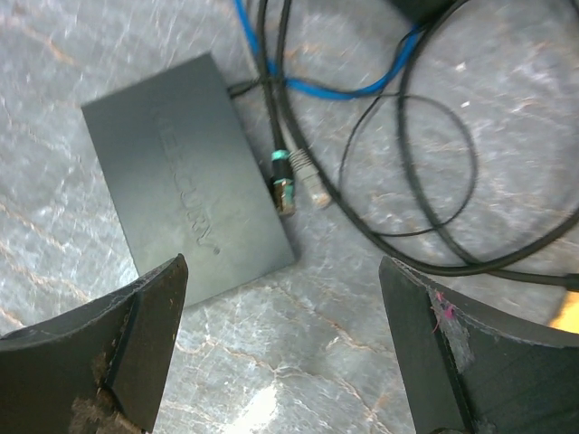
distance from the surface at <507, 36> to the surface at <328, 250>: 21 centimetres.
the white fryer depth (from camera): Not in frame.
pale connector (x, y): <314, 187>
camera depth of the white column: Not visible.
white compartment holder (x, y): No white compartment holder in view.
